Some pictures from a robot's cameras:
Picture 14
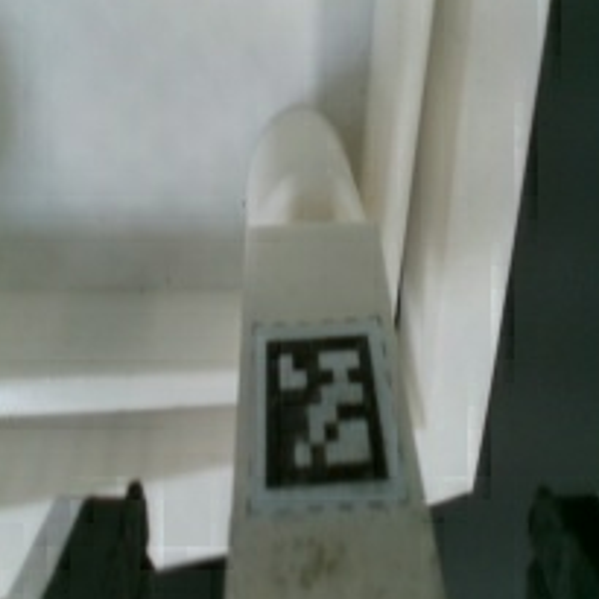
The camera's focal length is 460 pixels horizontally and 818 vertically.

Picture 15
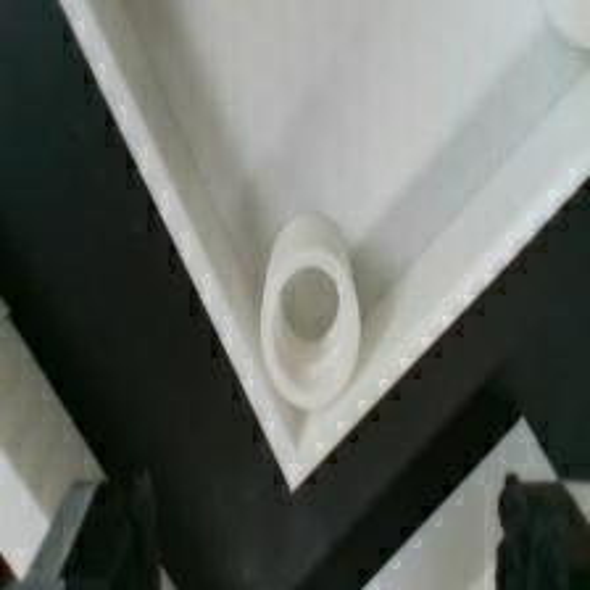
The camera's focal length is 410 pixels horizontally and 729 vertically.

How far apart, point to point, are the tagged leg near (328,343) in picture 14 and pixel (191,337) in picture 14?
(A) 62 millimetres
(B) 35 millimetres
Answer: (A)
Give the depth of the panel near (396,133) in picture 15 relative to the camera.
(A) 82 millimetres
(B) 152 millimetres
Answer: (B)
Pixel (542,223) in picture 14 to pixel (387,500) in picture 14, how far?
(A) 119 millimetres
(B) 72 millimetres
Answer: (A)
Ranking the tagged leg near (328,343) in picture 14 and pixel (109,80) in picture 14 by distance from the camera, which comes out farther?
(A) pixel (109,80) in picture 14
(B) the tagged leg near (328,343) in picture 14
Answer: (A)
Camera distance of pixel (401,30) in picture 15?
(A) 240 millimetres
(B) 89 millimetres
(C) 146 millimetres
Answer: (C)
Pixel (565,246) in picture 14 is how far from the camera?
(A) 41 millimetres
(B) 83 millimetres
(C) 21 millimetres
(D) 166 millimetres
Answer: (D)
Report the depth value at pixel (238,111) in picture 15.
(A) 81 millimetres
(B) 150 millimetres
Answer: (B)
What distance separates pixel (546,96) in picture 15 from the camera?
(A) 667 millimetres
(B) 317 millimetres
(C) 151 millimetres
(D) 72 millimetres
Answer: (C)
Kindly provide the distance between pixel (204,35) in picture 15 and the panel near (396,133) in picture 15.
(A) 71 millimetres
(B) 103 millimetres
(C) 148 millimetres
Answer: (A)
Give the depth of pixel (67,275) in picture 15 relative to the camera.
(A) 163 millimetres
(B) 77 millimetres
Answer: (A)
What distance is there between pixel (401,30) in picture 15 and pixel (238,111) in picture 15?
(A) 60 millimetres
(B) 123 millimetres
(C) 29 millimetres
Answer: (A)
